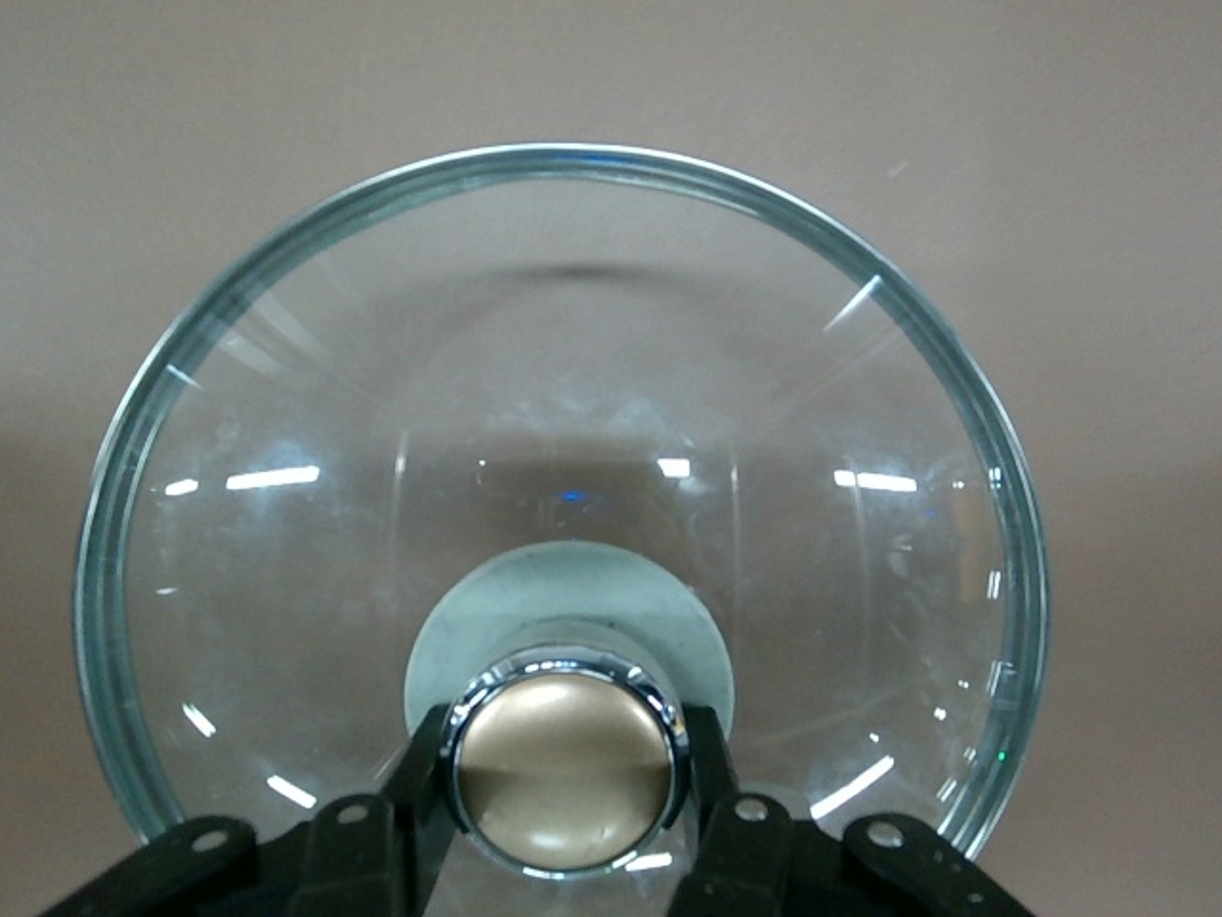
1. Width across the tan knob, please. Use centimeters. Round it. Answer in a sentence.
The estimated width of the tan knob is 4 centimetres.
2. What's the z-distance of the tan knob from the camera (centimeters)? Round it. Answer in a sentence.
Measured from the camera, the tan knob is 13 centimetres away.
